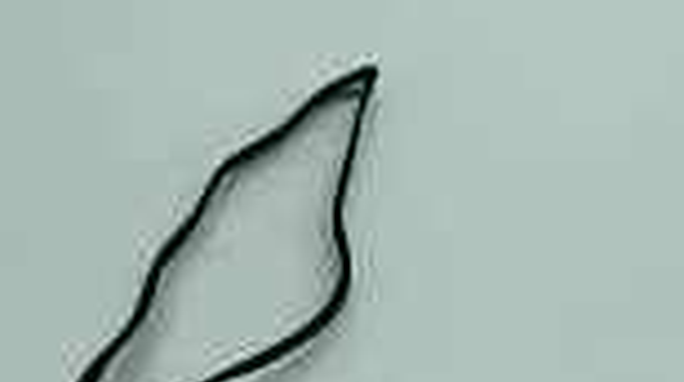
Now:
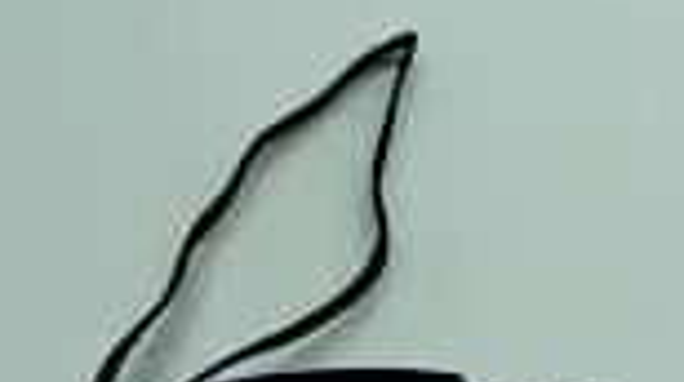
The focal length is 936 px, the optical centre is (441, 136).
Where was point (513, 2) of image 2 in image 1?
[469, 38]
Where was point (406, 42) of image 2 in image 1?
[367, 74]
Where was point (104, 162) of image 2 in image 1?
[66, 179]
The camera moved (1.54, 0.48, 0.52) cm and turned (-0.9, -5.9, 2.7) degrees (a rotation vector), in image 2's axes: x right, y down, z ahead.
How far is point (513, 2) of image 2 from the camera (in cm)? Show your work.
Same point in image 1: (469, 38)
Lens distortion: small
With the camera's turn undone = (469, 38) rotated by (0.9, 5.9, -2.7) degrees = (561, 19)
Shift in x = 561 - 513 = 48 px
Pixels from centre = 561 - 441 = 120 px
Depth = (focal length * move right - pixels from centre * move ahead) / shift = (936 * 1.54 - 120 * 0.52) / 48 = (1441.44 - 62.4) / 48 = 1379.04 / 48 = 28.7 cm
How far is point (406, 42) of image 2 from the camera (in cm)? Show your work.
Same point in image 1: (367, 74)
Lens distortion: small
With the camera's turn undone = (367, 74) rotated by (0.9, 5.9, -2.7) degrees = (460, 61)
Shift in x = 460 - 406 = 54 px
Pixels from centre = 460 - 441 = 19 px
Depth = (focal length * move right - pixels from centre * move ahead) / shift = (936 * 1.54 - 19 * 0.52) / 54 = (1441.44 - 9.88) / 54 = 1431.56 / 54 = 26.5 cm
